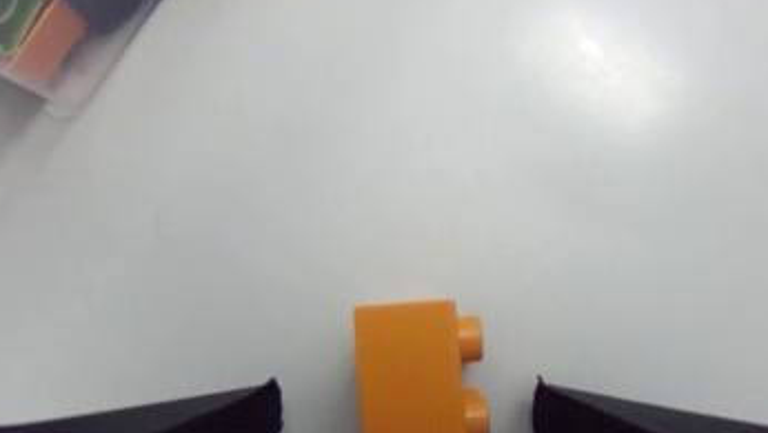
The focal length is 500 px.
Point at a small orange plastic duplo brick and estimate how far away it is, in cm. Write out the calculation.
Position in the image: (409, 385)
Edges: (358, 390), (462, 382)
Size in pixels = √((462 − 358)² + (390 − 382)²) = 104 px
Real size ≈ 1.9 cm
Distance = focal length × real size / size in pixels = 500 × 1.9 / 104 = 9.1 cm
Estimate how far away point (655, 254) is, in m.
0.12
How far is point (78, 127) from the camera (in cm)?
14.0
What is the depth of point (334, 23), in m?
0.14
